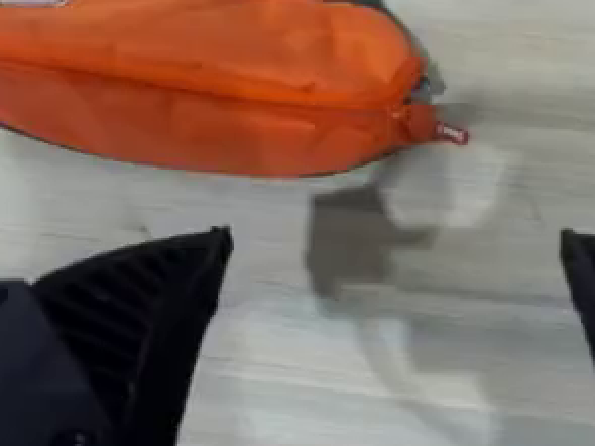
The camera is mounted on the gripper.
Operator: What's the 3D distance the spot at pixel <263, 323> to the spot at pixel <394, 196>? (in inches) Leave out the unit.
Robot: 3.7
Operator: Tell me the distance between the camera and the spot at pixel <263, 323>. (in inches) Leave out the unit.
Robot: 15.2
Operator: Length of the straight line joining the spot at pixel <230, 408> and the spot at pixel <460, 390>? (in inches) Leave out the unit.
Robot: 4.7
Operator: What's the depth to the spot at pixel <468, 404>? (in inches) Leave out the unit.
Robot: 14.6
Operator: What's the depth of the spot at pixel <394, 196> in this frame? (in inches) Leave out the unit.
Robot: 14.5
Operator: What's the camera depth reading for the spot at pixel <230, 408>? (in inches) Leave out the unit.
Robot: 15.5
